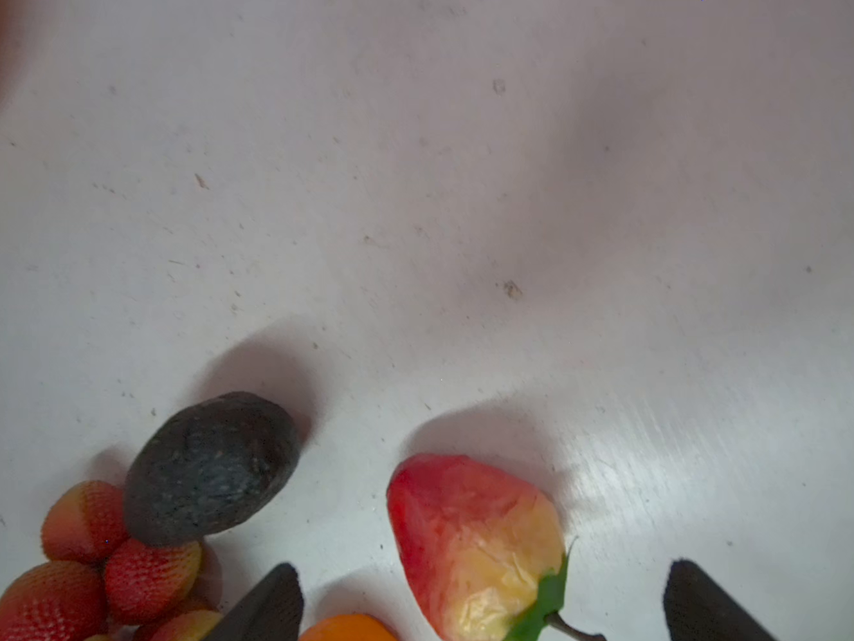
Query: Along the image's horizontal, which way should someone push the strawberry seen at column 471, row 544 to move it toward the dark avocado, right or left?
Result: left
Query: Is there more horizontal room between the dark avocado and the left edge of the photo than between it and the right edge?
Result: no
